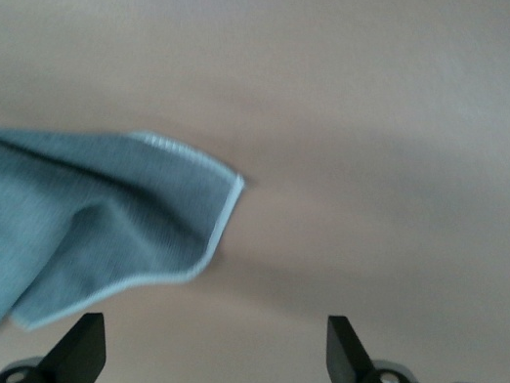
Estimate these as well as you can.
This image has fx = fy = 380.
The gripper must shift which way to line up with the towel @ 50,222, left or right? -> left
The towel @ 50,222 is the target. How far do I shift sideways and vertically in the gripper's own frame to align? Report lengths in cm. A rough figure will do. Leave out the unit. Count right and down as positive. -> [-10, -3]
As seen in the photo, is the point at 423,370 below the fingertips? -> yes
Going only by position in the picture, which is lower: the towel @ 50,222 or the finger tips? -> the finger tips
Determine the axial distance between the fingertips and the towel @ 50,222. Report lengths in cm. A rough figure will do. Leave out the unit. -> 6
